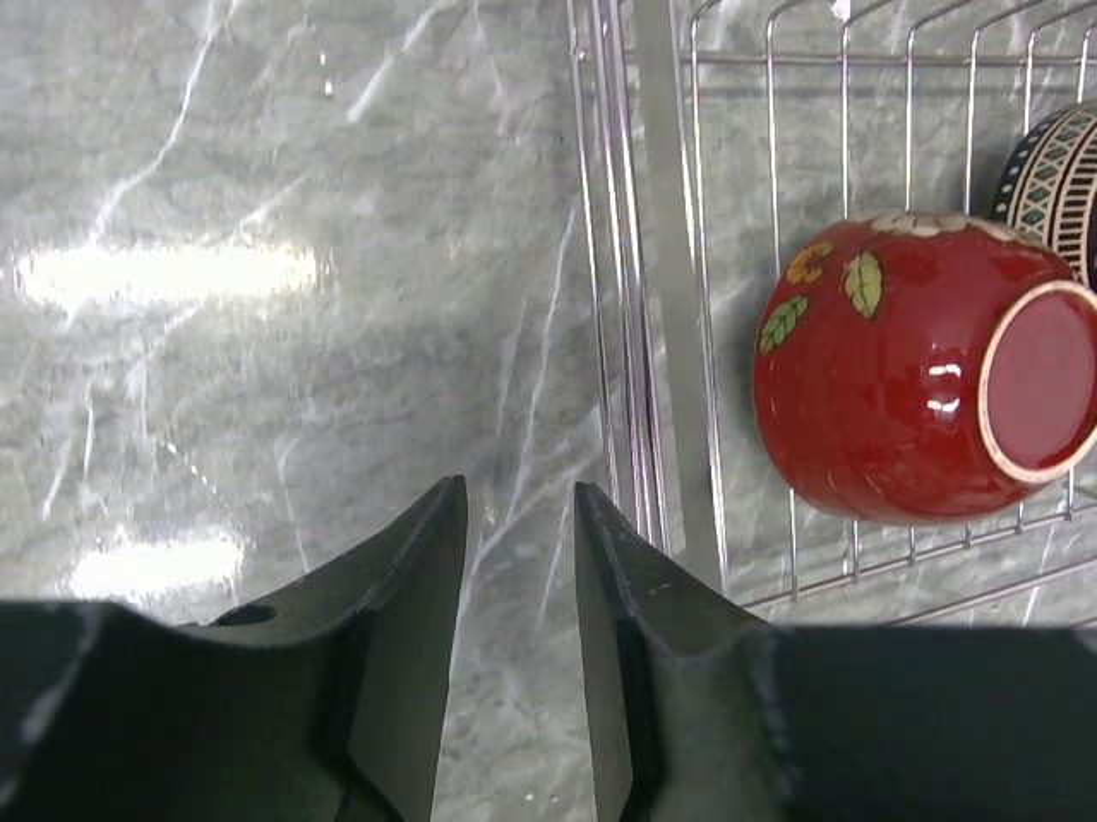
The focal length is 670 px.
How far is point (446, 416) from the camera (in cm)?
23.0
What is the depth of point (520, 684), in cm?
25.0
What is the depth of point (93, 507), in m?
0.199
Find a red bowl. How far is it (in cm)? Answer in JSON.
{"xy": [928, 346], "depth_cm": 18.8}
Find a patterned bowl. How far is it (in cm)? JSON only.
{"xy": [1046, 196], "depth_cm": 24.0}
